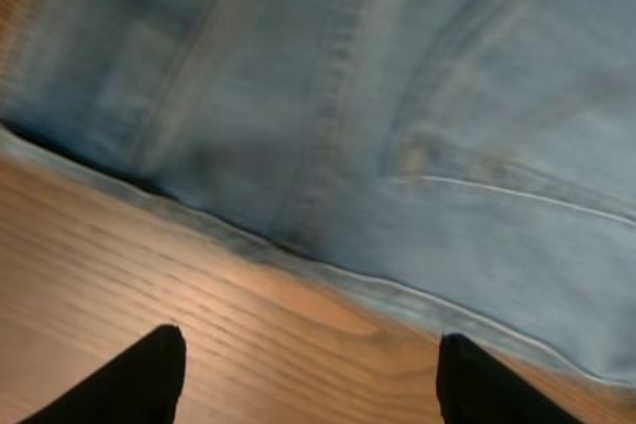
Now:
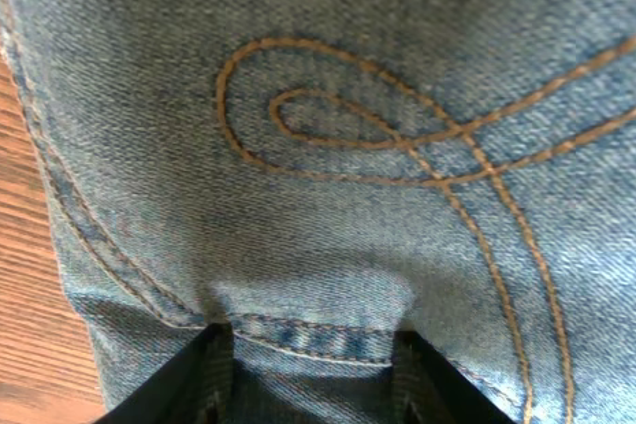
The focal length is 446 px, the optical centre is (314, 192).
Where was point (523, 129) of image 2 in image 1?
out of view
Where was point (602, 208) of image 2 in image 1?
out of view
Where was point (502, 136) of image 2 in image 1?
out of view
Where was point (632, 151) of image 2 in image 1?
out of view
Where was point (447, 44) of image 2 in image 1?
out of view
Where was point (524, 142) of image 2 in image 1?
out of view
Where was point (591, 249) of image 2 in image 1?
out of view
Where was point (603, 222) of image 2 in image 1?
out of view
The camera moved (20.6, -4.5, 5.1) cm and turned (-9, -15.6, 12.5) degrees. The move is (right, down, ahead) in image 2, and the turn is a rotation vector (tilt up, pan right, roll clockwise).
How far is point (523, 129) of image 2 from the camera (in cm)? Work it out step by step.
In image 1: out of view, so can't triangulate
Estimated depth ≈ 8.3 cm
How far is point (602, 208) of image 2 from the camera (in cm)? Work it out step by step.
In image 1: out of view, so can't triangulate
Estimated depth ≈ 8.6 cm
